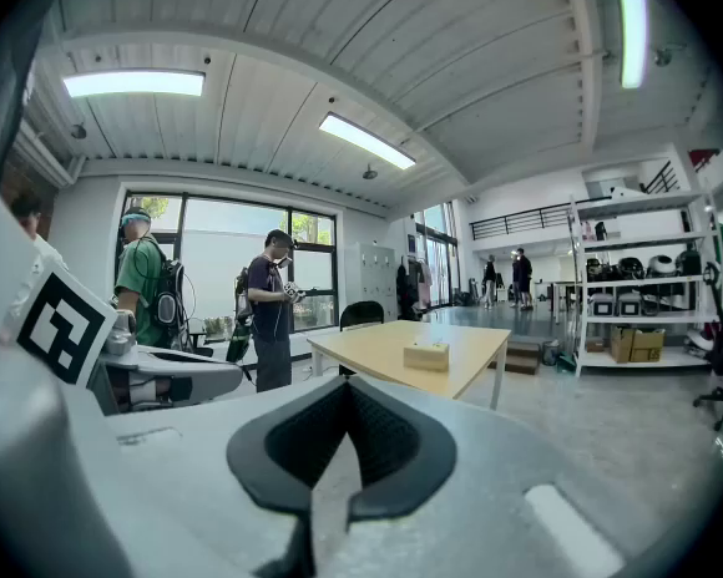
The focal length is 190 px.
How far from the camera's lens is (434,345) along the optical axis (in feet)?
2.272

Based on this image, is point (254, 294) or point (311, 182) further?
point (311, 182)

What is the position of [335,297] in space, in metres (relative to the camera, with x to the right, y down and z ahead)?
(-0.465, 0.150, 3.407)

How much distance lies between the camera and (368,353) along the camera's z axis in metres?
0.892

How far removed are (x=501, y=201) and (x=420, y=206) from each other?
2.815 meters

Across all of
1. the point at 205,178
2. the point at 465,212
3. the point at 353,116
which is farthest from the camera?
the point at 465,212

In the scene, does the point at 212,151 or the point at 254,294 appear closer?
the point at 254,294

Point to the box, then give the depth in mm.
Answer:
[425, 358], 650 mm

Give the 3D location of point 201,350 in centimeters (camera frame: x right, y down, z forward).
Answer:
(-169.0, 67.6, 157.2)

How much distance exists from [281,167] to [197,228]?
144.9 cm

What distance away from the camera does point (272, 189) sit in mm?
2356

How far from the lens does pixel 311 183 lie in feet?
8.713

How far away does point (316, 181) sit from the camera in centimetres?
260.2

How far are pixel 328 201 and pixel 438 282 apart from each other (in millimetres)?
3691

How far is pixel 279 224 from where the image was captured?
2.741m

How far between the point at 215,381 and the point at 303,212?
324.0 cm

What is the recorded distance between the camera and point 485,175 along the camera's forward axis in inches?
88.78

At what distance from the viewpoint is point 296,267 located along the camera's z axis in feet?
9.526
